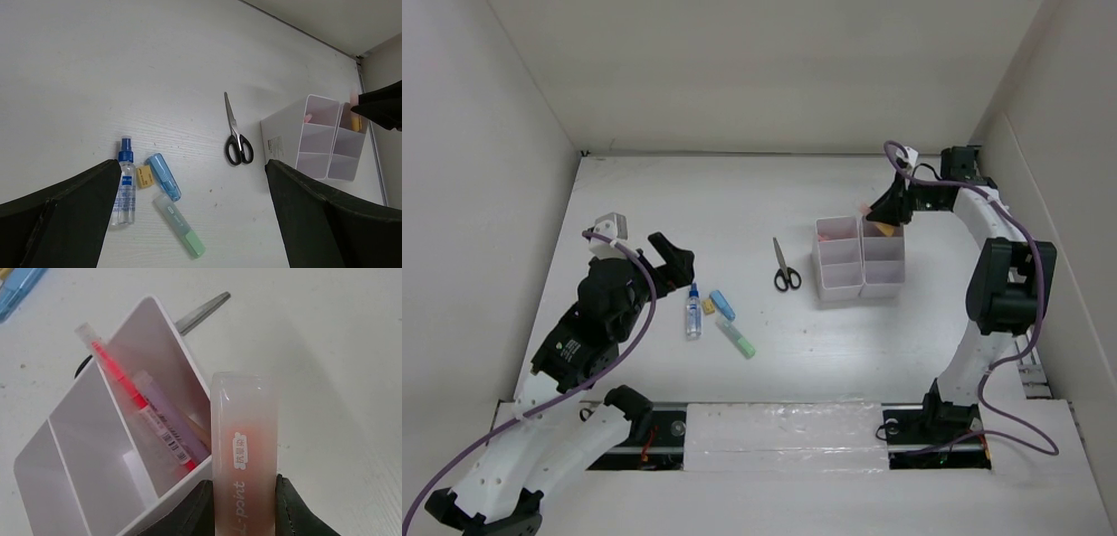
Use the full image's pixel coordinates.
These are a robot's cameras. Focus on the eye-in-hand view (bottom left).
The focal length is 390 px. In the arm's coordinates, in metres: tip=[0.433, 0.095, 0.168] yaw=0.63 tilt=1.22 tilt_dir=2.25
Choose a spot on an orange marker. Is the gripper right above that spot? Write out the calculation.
Orange marker: at (242, 427)
Spot straight below the gripper: (246, 489)
Offset right in the picture: about 0.002 m
Offset up in the picture: about 0.018 m
Picture right, in the arm's axes = (cos(yaw), sin(yaw)) = (cos(0.63), sin(0.63)) = (0.808, 0.589)
Picture up, in the arm's axes = (-sin(yaw), cos(yaw)) = (-0.589, 0.808)
Move = offset right * picture right + offset up * picture up = 0.002 * (0.808, 0.589) + 0.018 * (-0.589, 0.808) = (-0.009, 0.016) m
Target = tip + move = (0.433, 0.095) + (-0.009, 0.016) = (0.424, 0.111) m
Distance to move = sqrt((-0.009)^2 + 0.016^2) = 0.018 m
Lined up (within 0.02 m)? 0.018 < 0.02, so yes
